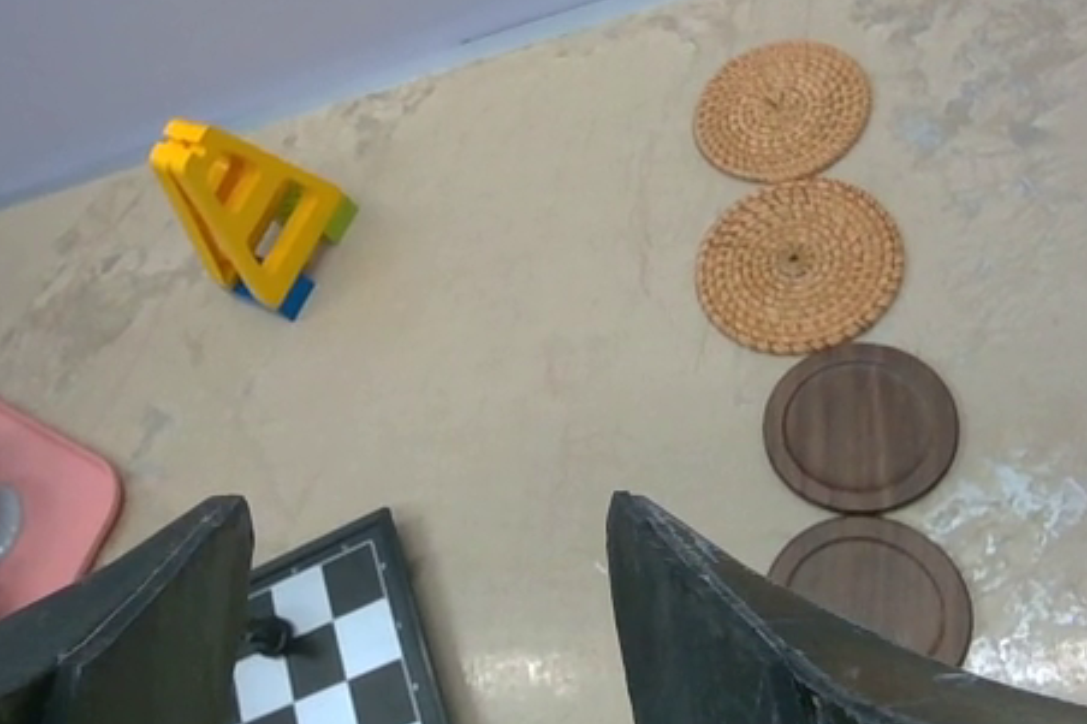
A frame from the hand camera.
Q: Tell me the width of the topmost woven coaster at (785,109) in the real world.
a) 4.8 centimeters
b) 9.9 centimeters
A: b
Q: Between the pink tray and the topmost woven coaster at (785,109), which is at greater depth?
a) the topmost woven coaster
b) the pink tray
A: b
